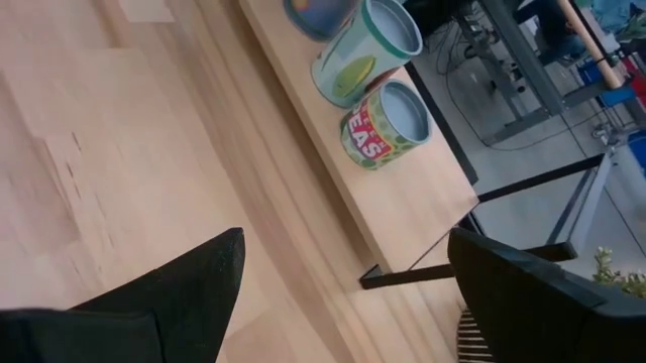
(1) Estimate depth: the point at (294,198). In cm, please.
Solution: 30.9
(2) I need to know if the point at (522,118) is closer than 100 centimetres to the camera.
Solution: no
(3) Depth to the point at (361,59), please. In cm, please.
Solution: 27.7
(4) Find the distance between the point at (74,216) and the camera. In cm, please.
Solution: 20.7
